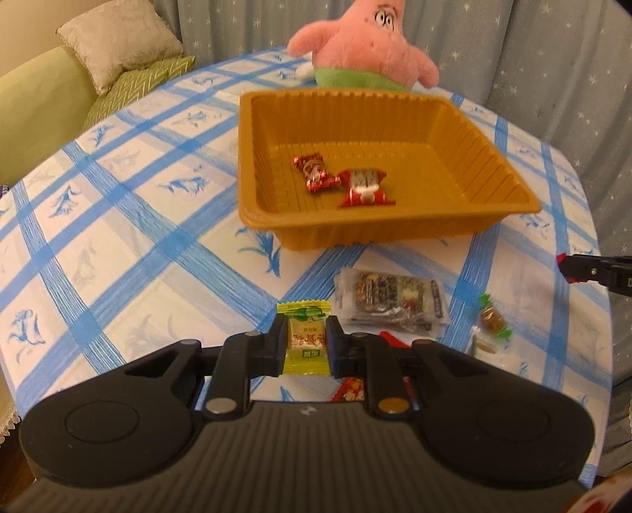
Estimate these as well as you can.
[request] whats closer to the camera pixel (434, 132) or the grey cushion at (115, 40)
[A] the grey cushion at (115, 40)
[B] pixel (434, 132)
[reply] B
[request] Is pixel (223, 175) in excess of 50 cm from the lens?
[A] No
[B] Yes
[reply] A
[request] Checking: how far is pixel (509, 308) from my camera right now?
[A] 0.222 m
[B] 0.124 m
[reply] A
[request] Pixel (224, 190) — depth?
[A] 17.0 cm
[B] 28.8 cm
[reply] B
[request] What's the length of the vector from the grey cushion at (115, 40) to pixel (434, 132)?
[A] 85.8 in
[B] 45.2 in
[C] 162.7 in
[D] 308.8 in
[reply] B
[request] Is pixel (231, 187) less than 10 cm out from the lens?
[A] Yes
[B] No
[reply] B
